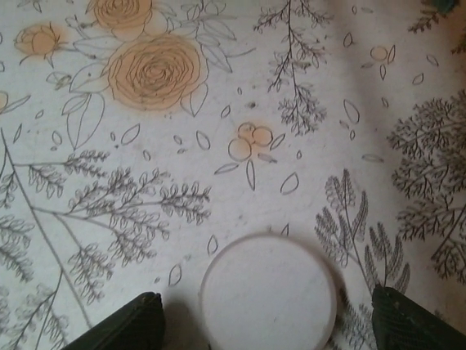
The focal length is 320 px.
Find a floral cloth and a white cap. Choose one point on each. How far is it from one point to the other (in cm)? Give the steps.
Floral cloth: pixel (163, 172), depth ~ 11.4 cm
White cap: pixel (268, 302), depth ~ 9.8 cm
Offset across the image ~ 5.6 cm
Depth offset = 11.4 - 9.8 = 1.6 cm
Total distance = sqrt(offset across the image**2 + depth offset**2) = sqrt(5.6**2 + 1.6**2) = 5.8 cm
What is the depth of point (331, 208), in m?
0.109
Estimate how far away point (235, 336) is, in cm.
9.3
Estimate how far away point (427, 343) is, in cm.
6.5
